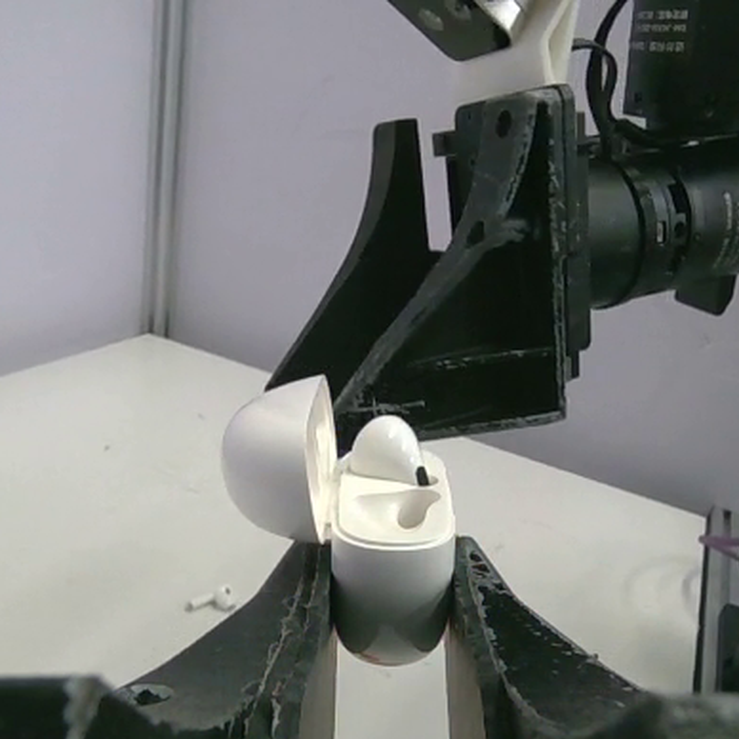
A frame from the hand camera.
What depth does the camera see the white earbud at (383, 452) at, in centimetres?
approx. 13.4 centimetres
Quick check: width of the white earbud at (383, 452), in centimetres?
approx. 1.2 centimetres
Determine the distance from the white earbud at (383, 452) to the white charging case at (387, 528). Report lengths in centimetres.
approx. 2.0 centimetres
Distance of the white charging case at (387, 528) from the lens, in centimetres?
approx. 11.8 centimetres
